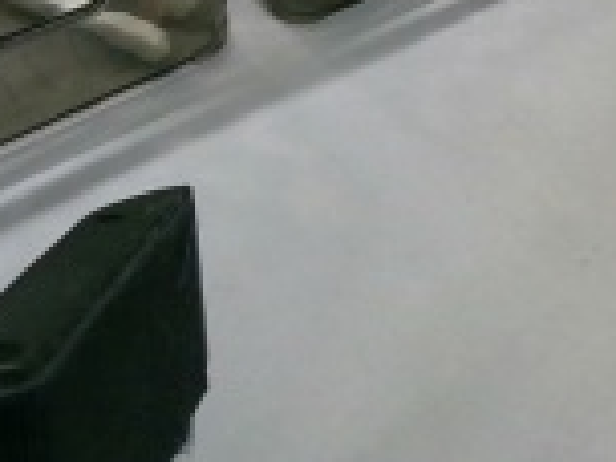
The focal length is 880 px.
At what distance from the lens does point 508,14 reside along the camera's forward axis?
0.881ft

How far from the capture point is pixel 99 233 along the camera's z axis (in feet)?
0.293

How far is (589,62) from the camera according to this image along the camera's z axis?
10.08 inches

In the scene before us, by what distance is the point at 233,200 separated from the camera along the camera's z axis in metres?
0.220

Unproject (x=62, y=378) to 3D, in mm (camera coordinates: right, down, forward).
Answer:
(-18, 11, 69)

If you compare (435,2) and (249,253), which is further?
(435,2)

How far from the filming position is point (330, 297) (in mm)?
204

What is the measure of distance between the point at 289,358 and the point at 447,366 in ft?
0.113

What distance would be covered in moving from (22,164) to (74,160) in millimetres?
12

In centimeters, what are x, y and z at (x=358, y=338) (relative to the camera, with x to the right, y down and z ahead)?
(1.2, 2.4, 19.8)

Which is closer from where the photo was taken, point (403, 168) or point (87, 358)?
point (87, 358)

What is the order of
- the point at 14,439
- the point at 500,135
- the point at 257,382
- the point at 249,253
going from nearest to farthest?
the point at 14,439
the point at 257,382
the point at 249,253
the point at 500,135

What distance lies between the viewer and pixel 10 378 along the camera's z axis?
0.067 meters

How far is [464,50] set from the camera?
257 mm

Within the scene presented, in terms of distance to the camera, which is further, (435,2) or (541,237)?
(435,2)

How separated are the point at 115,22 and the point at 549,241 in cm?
11.9

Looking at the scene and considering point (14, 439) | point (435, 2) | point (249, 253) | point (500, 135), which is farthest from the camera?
point (435, 2)

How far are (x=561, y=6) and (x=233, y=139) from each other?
0.390 feet

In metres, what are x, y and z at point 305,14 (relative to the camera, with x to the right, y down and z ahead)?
(0.000, -0.064, 0.258)

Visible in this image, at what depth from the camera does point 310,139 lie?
0.765 ft

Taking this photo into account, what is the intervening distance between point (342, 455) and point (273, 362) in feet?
0.084

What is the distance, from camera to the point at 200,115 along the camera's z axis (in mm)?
237

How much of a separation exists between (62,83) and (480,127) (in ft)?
0.352
